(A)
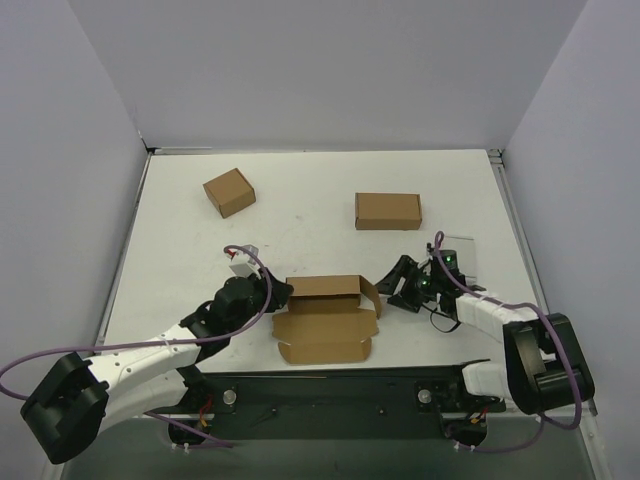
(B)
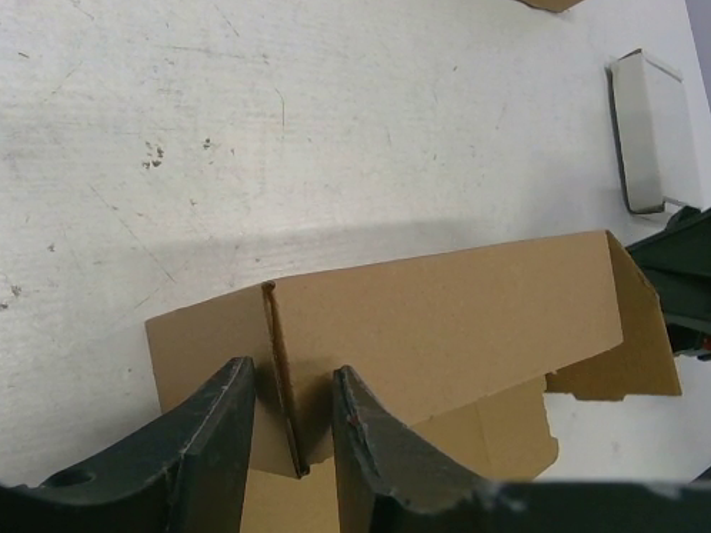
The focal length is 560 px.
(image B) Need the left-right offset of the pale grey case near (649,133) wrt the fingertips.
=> Right by 26.9 cm.
